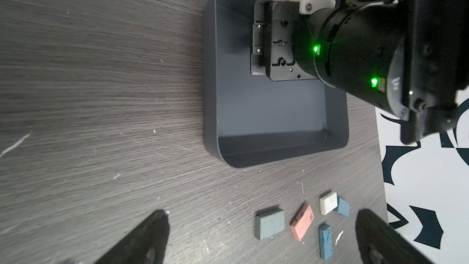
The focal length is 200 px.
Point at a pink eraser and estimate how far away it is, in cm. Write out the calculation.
Pixel: (305, 216)
Endpoints: (293, 235), (311, 208)
Apparent span = √((311 - 293)² + (235 - 208)²) = 32 px
Real span ≈ 4.7 cm
Depth = focal length × real span / apparent span = 200 × 4.7 / 32 = 29.4 cm
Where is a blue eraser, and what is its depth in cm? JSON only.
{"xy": [326, 251], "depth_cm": 33.4}
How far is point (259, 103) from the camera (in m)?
0.271
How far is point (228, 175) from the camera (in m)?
0.231
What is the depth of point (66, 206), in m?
0.139
